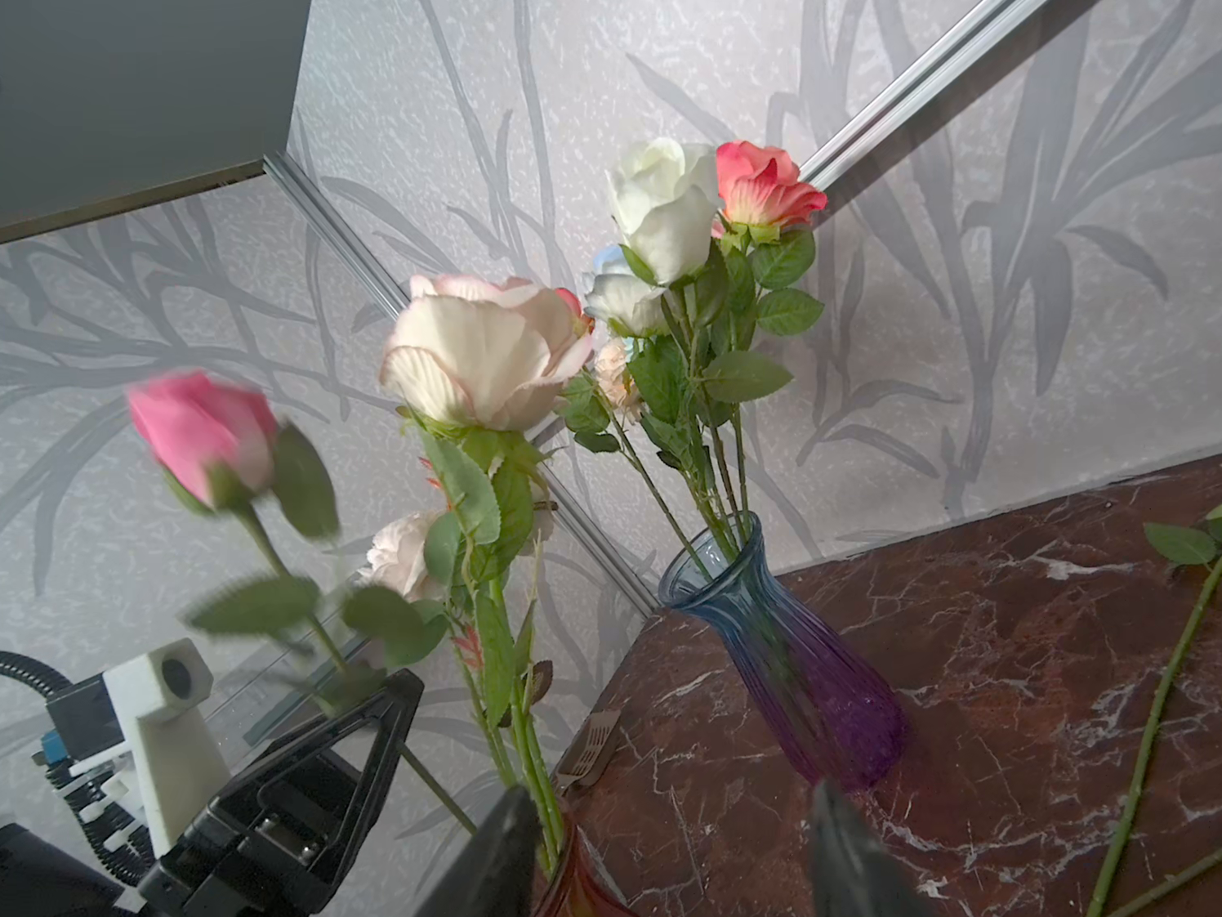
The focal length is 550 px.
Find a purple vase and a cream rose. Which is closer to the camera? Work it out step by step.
Purple vase: pixel (828, 706), depth ≈ 44.0 cm
Cream rose: pixel (485, 349), depth ≈ 19.1 cm
Depths: 19.1 < 44.0
Closer to the camera: cream rose
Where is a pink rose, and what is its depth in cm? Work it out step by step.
Location: (769, 202)
Edges: (720, 146), (792, 224)
Size in the image = √((792 - 720)² + (224 - 146)²) = 106 px
Physical size ≈ 7.3 cm
Distance = focal length · physical size / size in the image = 550 · 7.3 / 106 = 37.9 cm
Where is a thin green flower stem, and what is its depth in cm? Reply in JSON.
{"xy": [1220, 566], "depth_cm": 38.3}
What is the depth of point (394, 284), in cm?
92.9
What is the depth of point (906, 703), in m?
0.49
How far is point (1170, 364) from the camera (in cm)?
49.0
